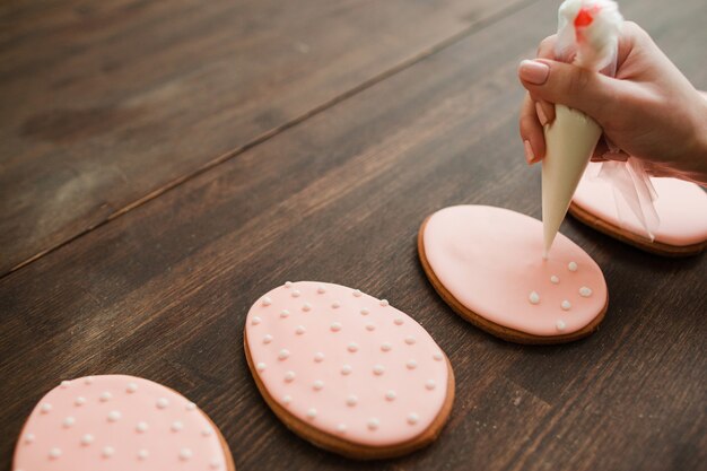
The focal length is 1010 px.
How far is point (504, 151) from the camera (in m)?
0.540
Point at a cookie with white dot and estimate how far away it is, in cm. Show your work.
Location: (348, 369)
Edges: (249, 313), (443, 424)
Size in the image = sqrt((443 - 249)^2 + (424 - 313)^2) = 224 px
Actual size ≈ 9.0 cm
Depth = focal length * actual size / size in the image = 1010 * 9.0 / 224 = 40.6 cm
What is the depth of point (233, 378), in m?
0.417
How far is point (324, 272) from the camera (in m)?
0.463
